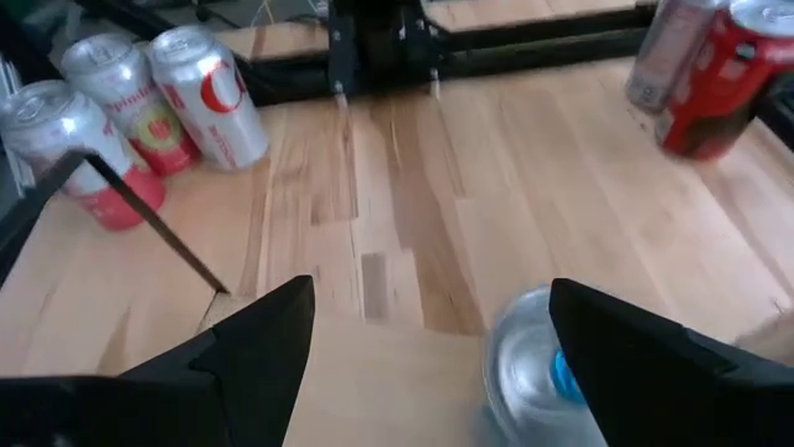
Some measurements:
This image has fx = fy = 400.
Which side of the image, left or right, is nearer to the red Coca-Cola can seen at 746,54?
right
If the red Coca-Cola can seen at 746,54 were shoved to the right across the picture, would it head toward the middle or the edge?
the edge
